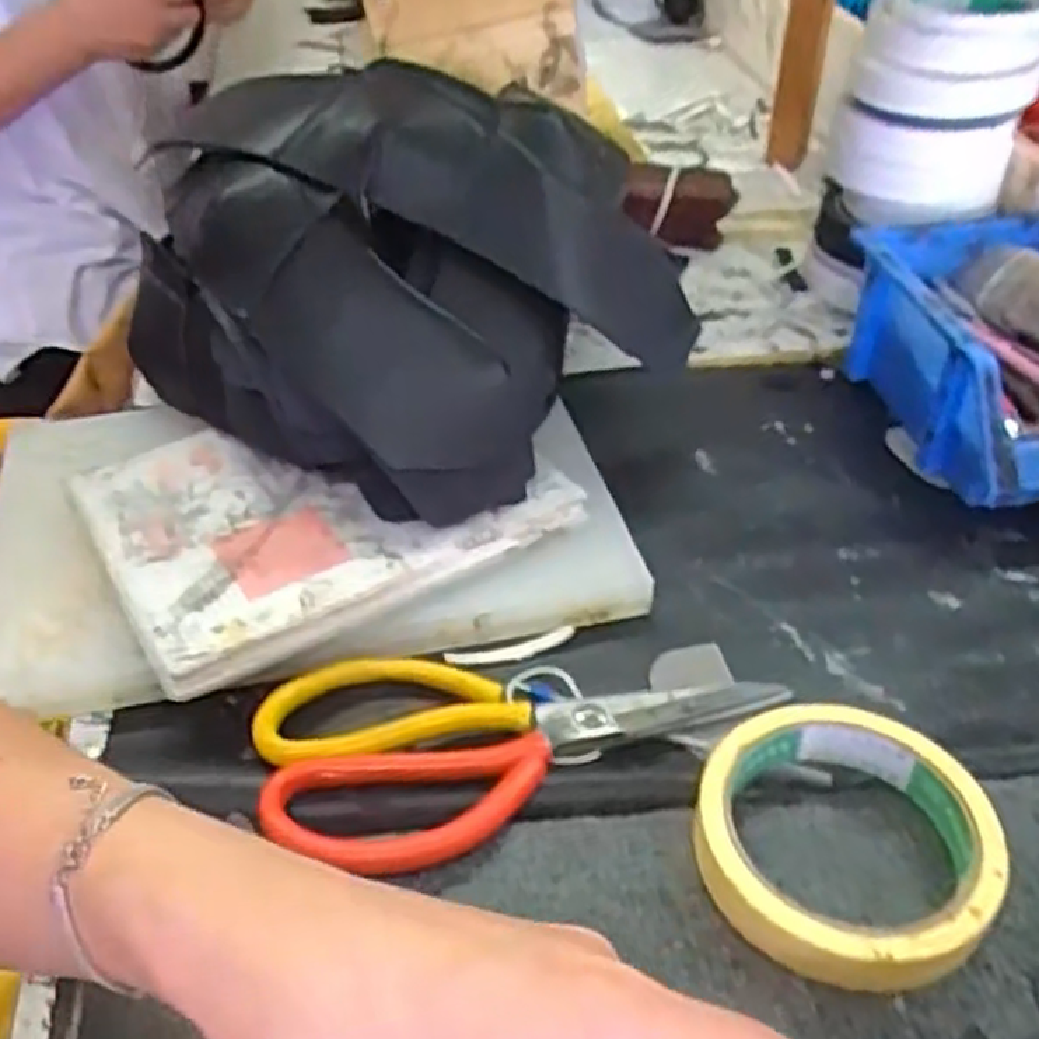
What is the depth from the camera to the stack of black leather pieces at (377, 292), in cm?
51.5
